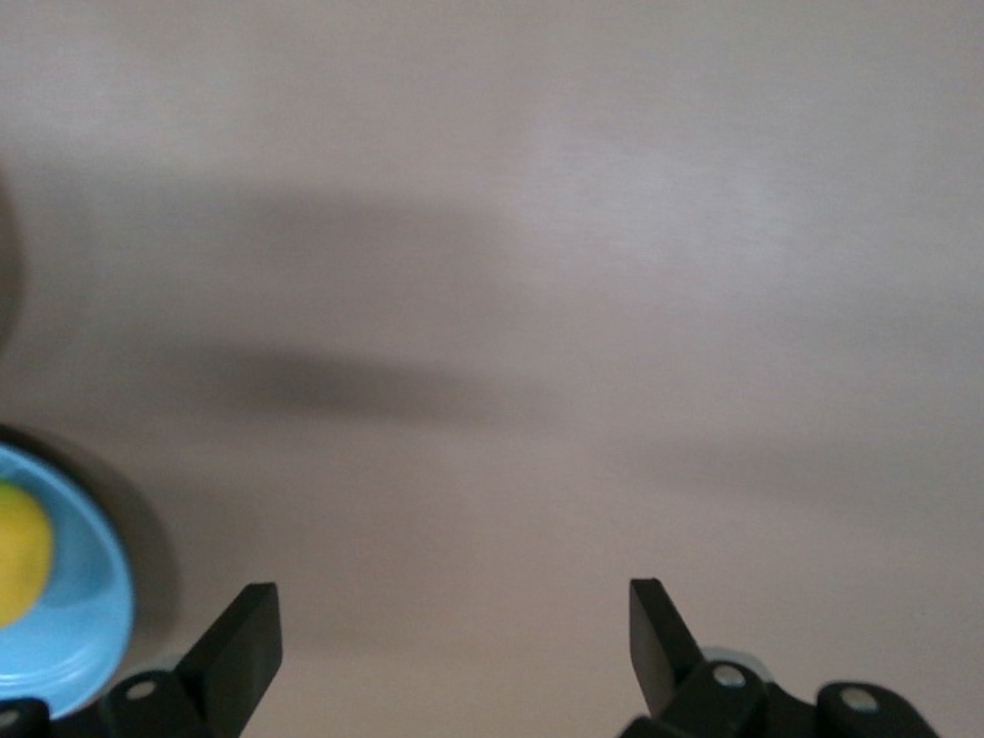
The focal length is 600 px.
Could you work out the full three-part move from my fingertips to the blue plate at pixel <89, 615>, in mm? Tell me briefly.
It needs 239mm left, 114mm down and 191mm forward.

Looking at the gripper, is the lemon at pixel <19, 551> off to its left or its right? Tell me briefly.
Left!

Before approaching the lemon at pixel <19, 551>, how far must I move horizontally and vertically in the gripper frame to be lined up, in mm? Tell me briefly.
It's 247mm left and 56mm down in the gripper's frame.

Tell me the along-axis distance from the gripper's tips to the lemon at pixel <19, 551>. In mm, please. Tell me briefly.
About 154mm, forward only.

